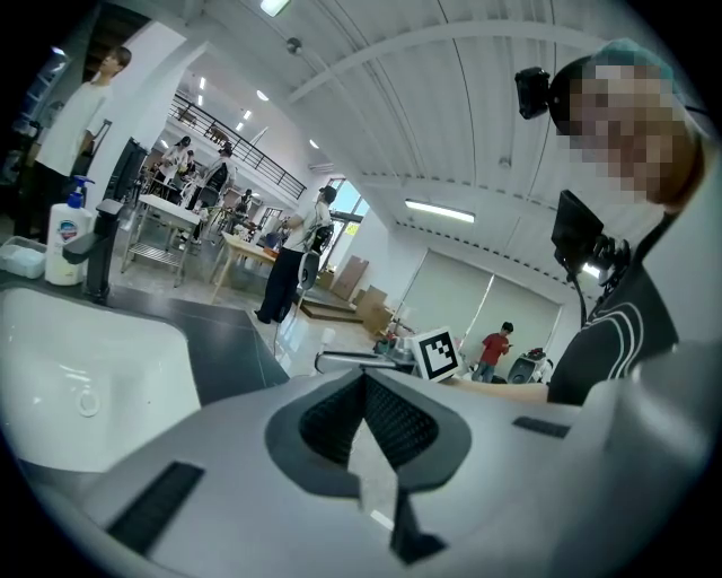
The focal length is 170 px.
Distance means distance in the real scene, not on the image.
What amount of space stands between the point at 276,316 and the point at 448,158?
280.2cm

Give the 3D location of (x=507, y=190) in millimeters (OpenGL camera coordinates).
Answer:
(1782, 1187, -1532)

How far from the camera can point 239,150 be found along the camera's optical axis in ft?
13.376

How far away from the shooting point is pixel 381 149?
6.554 feet

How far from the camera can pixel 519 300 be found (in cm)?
277.0

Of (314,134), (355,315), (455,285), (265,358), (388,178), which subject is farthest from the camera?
(355,315)

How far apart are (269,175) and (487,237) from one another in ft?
23.043

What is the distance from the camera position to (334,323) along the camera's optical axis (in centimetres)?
320.4

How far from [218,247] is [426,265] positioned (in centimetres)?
431.8

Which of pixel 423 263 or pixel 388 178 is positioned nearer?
pixel 388 178

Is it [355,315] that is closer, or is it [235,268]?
[235,268]

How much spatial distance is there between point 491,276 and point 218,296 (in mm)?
4711

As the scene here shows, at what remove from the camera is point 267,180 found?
5.202 m

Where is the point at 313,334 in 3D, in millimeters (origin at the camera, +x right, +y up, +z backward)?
(-651, -645, -2224)

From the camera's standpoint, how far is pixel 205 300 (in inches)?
55.44

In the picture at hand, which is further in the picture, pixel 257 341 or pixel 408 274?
pixel 408 274

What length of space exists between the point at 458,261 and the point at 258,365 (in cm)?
419.1

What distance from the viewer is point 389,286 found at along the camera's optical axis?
4325 millimetres

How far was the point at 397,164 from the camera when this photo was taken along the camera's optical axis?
2189mm

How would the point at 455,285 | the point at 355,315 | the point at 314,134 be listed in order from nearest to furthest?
the point at 314,134
the point at 455,285
the point at 355,315

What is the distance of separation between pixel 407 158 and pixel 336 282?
3.538 meters

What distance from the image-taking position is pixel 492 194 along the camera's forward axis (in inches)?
66.95

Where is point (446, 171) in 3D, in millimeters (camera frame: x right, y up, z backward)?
(1121, 1535, -1855)
